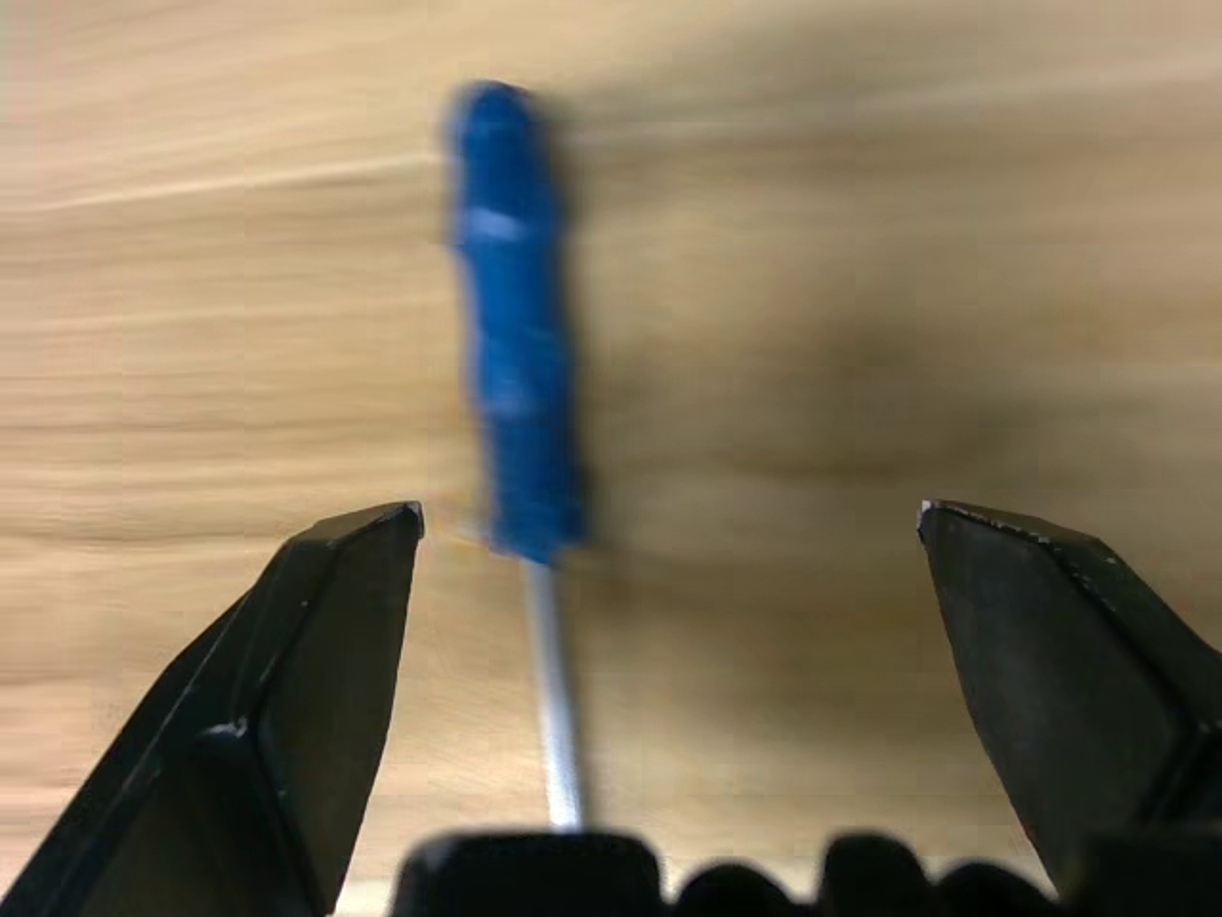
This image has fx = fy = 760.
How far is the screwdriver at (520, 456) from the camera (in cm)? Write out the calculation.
Real span ≈ 1.6 cm
Edges: (485, 459), (573, 452)
Span in the image = √((573 − 485)² + (459 − 452)²) = 88 px
Depth = focal length × real span ÷ span in the image = 760 × 1.6 ÷ 88 = 13.8 cm
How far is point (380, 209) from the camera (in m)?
0.161
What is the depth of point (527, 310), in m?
0.138
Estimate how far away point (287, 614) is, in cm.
6.8
